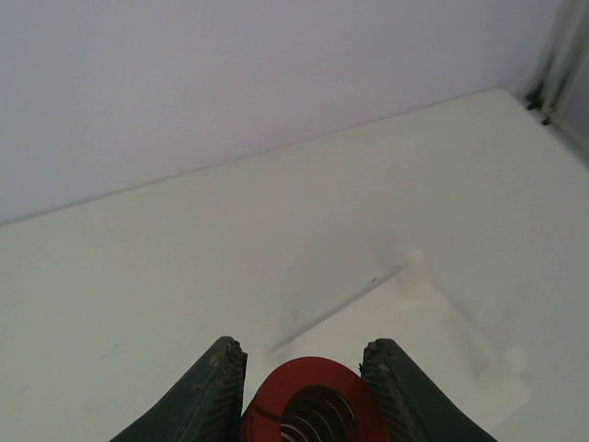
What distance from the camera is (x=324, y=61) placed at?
363mm

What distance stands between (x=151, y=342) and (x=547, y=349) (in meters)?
0.316

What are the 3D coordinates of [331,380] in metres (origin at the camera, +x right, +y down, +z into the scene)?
(0.008, 0.034, 0.081)

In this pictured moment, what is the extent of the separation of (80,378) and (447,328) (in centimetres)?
30.4

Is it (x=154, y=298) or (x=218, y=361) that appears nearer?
(x=218, y=361)

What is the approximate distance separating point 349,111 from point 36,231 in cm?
38.3

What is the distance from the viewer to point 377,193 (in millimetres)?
395

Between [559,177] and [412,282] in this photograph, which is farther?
[559,177]

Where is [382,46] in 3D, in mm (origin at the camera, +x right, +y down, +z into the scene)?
(85, -169, 370)

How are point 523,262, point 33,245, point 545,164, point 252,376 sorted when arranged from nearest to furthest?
point 252,376 < point 523,262 < point 545,164 < point 33,245

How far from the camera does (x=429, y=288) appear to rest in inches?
12.58

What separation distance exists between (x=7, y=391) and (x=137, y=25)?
0.324 meters

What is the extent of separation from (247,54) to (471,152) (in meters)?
0.254

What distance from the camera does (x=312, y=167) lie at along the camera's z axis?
43.3 centimetres

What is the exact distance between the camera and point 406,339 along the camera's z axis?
0.285m

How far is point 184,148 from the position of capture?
394 mm

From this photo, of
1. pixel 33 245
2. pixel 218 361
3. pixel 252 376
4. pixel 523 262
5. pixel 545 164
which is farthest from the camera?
pixel 33 245

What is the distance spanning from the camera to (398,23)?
0.358 m

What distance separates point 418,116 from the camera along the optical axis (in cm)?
45.3

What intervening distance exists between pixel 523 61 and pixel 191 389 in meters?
0.510

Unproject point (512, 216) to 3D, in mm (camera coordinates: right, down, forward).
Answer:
(203, -4, 352)

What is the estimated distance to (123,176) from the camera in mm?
403

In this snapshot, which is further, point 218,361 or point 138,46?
point 138,46
